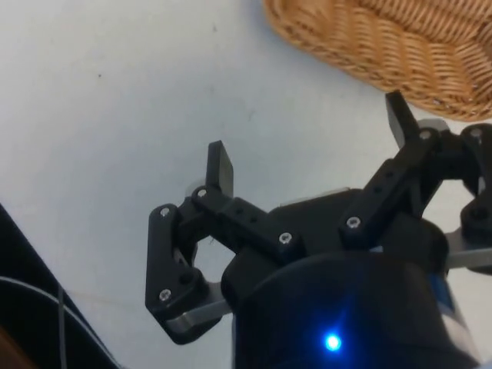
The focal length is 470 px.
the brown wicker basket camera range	35.1 cm.
